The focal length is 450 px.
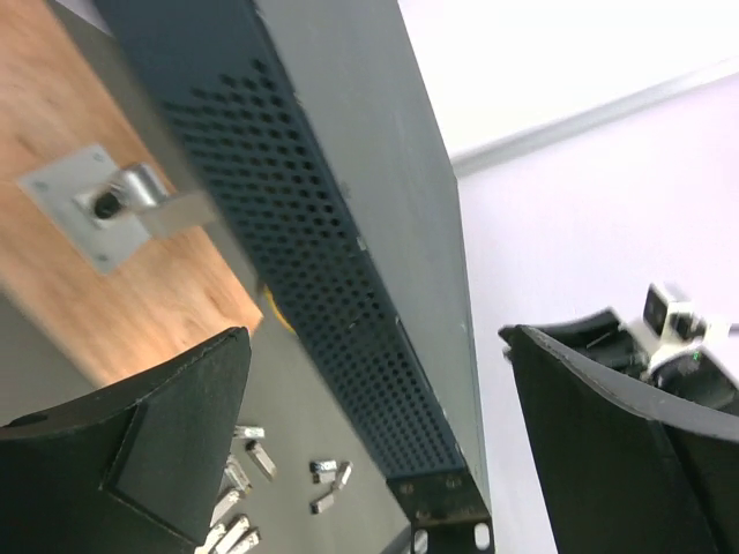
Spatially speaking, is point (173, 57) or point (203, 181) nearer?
point (173, 57)

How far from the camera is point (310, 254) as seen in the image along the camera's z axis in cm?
15.4

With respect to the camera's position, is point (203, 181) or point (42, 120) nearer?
point (203, 181)

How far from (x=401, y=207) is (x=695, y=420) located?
162mm

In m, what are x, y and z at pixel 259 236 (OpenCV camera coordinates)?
(-0.039, -0.014, 0.152)

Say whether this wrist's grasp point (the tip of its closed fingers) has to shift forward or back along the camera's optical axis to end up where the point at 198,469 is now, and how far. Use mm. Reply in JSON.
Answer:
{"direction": "back", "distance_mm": 40}

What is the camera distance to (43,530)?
6.4 cm

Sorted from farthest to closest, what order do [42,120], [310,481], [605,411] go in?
[310,481], [42,120], [605,411]

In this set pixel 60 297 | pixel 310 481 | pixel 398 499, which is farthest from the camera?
pixel 310 481

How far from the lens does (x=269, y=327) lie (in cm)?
62.3

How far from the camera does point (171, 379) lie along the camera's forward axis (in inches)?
3.83

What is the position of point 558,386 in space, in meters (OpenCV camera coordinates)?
(0.044, 0.026, 0.109)

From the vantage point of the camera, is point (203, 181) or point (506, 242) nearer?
point (203, 181)

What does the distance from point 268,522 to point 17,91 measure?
0.494m

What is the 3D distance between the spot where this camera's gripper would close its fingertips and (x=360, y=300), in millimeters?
18

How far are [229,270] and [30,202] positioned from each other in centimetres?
23.1

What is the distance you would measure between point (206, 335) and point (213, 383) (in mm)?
408

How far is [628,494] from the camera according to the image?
0.255 ft

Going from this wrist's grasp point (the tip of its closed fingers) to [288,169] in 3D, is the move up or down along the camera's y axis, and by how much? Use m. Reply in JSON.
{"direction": "up", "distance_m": 0.052}

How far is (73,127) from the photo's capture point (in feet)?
1.372

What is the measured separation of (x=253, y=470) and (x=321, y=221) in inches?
18.04

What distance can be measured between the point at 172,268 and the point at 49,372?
0.162 metres

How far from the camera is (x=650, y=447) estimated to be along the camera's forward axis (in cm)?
7.1

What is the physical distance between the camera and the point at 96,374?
1.225ft

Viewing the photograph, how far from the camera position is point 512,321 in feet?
3.095

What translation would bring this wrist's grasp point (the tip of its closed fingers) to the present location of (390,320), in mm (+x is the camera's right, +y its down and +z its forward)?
(5, -4, 16)

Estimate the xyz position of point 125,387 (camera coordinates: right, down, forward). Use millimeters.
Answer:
(-53, 23, 94)
